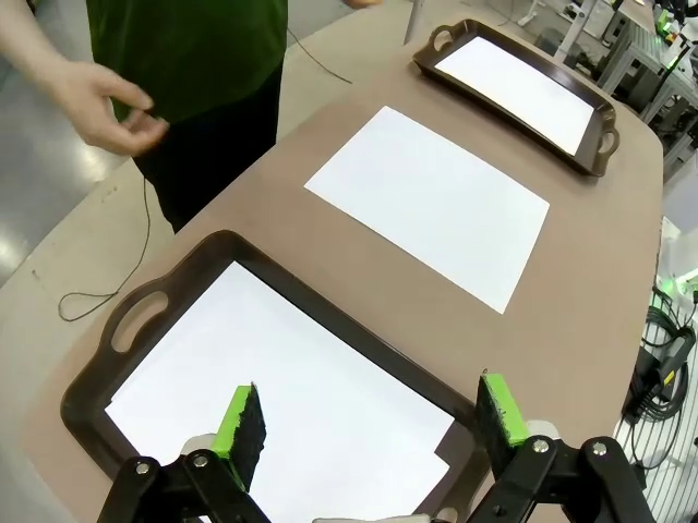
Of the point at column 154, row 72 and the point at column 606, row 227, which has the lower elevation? Of the point at column 154, row 72 and the point at column 606, row 227, the point at column 606, row 227 is lower.
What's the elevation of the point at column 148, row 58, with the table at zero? The point at column 148, row 58 is 10 centimeters above the table.
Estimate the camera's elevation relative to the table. The lens's height over the table is 41 centimeters.
